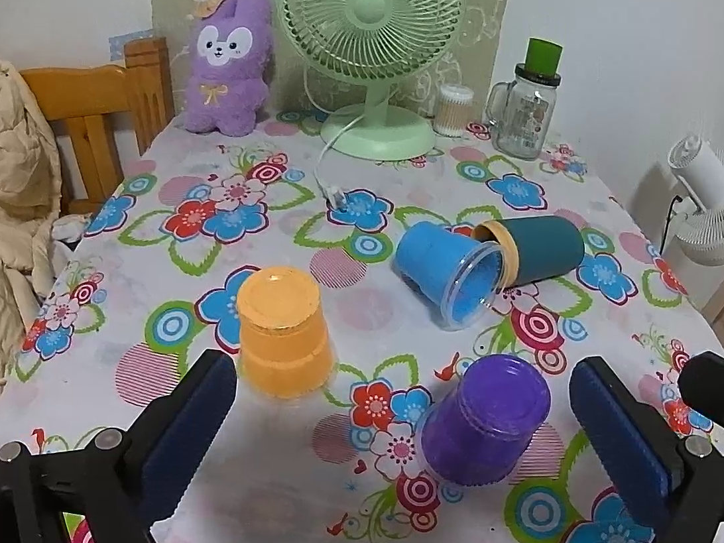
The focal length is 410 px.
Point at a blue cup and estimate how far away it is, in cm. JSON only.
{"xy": [455, 272], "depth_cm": 30.4}
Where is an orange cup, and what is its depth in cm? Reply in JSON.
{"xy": [286, 353], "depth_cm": 23.7}
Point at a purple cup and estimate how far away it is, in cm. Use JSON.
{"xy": [481, 427], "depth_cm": 19.0}
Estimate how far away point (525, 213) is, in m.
0.495
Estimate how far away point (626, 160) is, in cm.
80.4
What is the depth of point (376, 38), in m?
0.417
